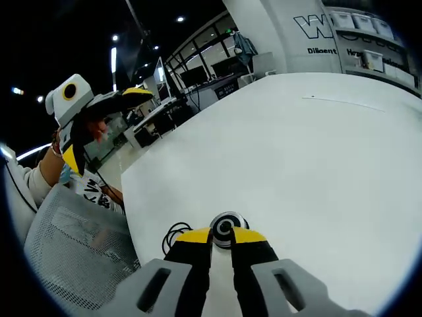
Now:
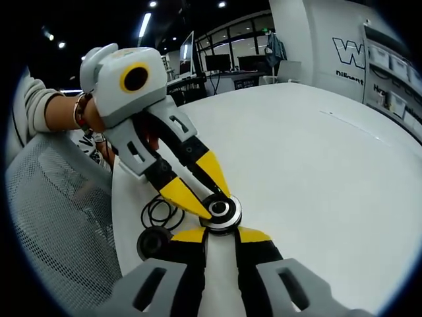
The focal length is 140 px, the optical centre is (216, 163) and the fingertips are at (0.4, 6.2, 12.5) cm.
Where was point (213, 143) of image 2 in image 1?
[207, 163]
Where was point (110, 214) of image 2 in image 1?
[133, 251]
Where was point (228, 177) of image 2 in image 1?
[228, 192]
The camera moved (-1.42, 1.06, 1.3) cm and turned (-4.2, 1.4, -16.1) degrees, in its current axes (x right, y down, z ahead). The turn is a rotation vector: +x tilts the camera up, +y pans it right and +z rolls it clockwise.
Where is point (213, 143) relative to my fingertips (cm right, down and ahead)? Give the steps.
Same point in image 1: (207, 163)
Lens distortion: small
With the camera's turn undone = (207, 163) rotated by (4.2, -1.4, 16.1) degrees = (205, 150)
Parallax in x = 205 - 213 = -8 px, too small to triangulate
Depth: about 25.6 cm
Right of the camera: about -0.7 cm
Down from the camera: about -3.6 cm
From the fingertips = (right, down, depth) - fingertips = (-0.7, -3.6, 25.6) - (0.4, 6.2, 12.5) = (-1.1, -9.8, 13.1) cm
If I closed now, would that point be between the fingertips? no
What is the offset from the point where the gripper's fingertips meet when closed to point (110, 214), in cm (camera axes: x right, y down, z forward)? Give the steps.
Same point in image 1: (133, 251)
Lens distortion: too large to triangulate
Depth: about 18.0 cm
Right of the camera: about -18.6 cm
Down from the camera: about 8.9 cm
From the fingertips = (right, down, depth) - fingertips = (-18.6, 8.9, 18.0) - (0.4, 6.2, 12.5) = (-19.0, 2.7, 5.5) cm
If I closed now, would that point be between the fingertips? no
